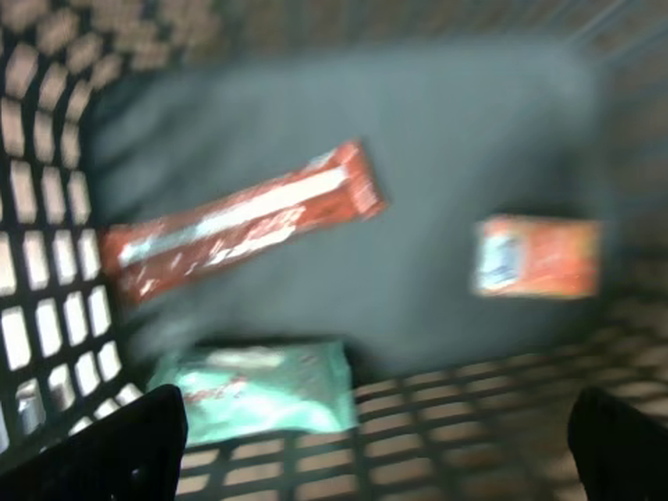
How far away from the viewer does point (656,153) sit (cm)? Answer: Maybe 28 cm.
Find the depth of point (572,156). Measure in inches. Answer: It's 13 in away.
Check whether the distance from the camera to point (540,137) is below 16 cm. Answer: No
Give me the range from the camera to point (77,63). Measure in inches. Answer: 11 in.
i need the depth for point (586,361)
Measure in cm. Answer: 29 cm or so.
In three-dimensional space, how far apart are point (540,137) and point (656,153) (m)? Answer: That's roughly 0.08 m.
